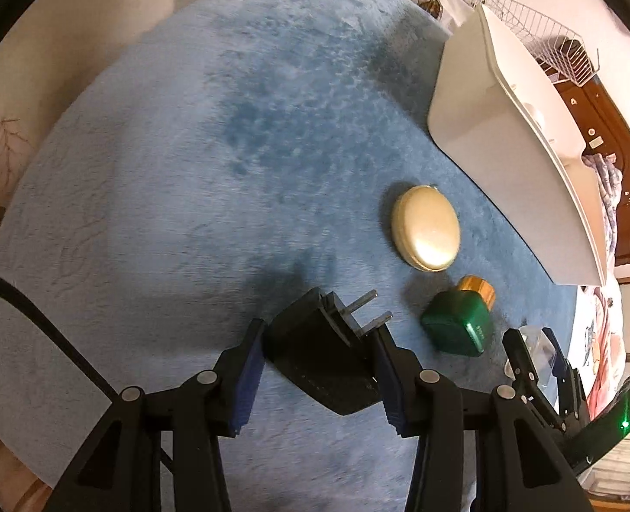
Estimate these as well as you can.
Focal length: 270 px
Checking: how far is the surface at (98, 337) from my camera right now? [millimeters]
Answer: ~97 millimeters
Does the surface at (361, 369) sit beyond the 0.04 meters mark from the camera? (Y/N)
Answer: Y
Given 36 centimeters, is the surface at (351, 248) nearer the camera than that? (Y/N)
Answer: Y
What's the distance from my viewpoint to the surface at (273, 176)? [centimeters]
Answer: ~14.0 centimeters
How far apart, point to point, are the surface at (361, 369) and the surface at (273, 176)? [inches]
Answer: ~4.2 inches
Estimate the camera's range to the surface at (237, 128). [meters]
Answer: ~0.136 meters
